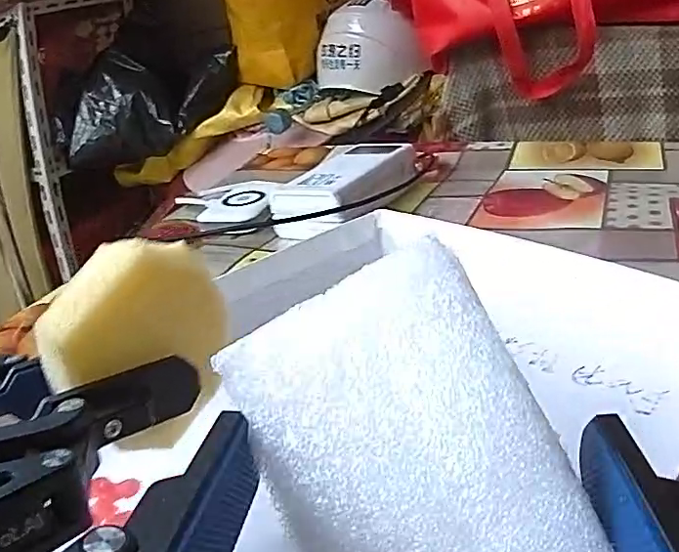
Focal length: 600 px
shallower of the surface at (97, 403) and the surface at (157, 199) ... the surface at (97, 403)
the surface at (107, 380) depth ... 16.5 centimeters
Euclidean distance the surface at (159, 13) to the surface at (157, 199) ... 42.3 centimeters
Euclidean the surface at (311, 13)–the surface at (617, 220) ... 70.3 centimeters
